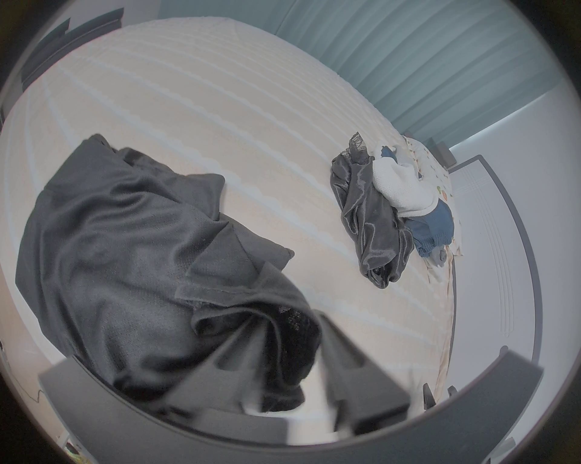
Checking the spot at 374,120 against the spot at 250,160, the one with less depth is the spot at 250,160.
Between the spot at 396,332 and the spot at 365,345, the one lying at greater depth is the spot at 396,332.
From the viewpoint of this photo, the spot at 149,217 is 9.8 centimetres away.
The distance separating the spot at 266,125 and the spot at 250,160 is roughly 9.1 centimetres.
From where the picture was taken, the spot at 266,125 is about 22.7 centimetres away.
